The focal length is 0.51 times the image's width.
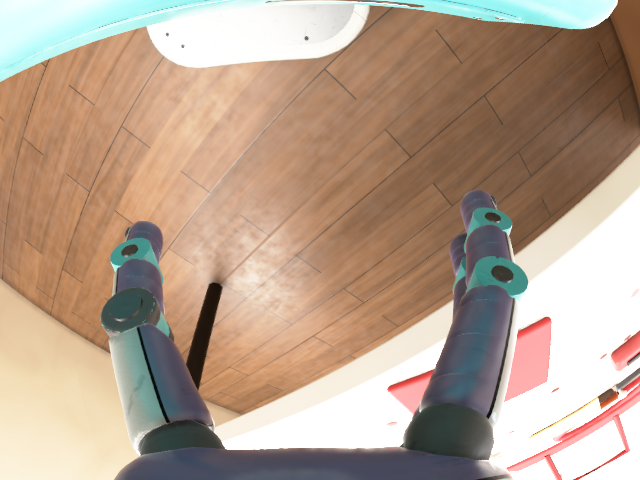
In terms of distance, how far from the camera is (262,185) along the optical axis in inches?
37.81

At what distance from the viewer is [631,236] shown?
0.20m

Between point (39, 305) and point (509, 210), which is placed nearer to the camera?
point (509, 210)

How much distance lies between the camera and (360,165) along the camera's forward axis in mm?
932

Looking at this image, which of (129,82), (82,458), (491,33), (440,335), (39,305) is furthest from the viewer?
(39,305)

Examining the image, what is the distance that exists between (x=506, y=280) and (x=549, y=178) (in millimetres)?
1206

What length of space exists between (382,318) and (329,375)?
1040 mm

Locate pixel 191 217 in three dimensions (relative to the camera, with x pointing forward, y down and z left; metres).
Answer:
(1.016, -0.074, 0.424)

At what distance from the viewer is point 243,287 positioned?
3.964 feet

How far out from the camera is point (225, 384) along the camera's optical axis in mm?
1664

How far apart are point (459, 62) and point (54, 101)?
1.23 m

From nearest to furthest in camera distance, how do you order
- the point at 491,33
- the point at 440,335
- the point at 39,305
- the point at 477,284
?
the point at 477,284 < the point at 440,335 < the point at 491,33 < the point at 39,305

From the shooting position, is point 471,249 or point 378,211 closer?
point 471,249

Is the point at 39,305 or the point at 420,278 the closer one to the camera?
the point at 420,278

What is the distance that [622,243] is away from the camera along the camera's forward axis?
0.21m

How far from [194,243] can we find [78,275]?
2.140 feet

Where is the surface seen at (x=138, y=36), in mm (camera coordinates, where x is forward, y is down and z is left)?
(665, -550, 491)

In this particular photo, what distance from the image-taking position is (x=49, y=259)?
1.10 m

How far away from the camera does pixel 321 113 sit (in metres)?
0.84

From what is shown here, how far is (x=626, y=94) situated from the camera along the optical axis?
73.6cm

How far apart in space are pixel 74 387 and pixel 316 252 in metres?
1.44

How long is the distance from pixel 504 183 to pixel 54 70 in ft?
4.96

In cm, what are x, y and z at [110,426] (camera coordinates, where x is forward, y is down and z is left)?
(123.9, 95.9, 107.7)
